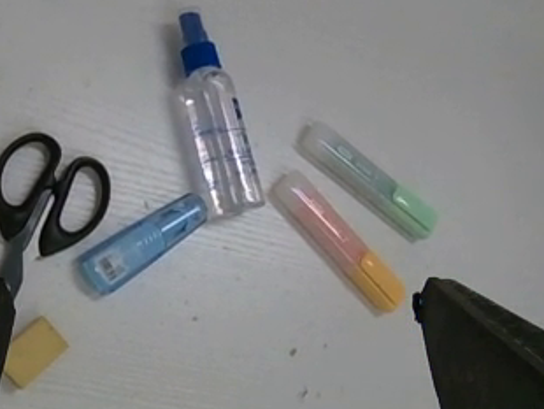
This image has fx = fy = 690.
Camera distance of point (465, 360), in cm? 12.5 cm
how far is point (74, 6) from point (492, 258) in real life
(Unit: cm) 35.4 cm
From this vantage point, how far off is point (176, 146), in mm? 421 mm
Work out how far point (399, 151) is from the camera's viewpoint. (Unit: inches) 20.1 in
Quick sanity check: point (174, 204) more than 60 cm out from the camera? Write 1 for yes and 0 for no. 0
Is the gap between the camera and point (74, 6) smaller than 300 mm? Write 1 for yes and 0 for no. 0
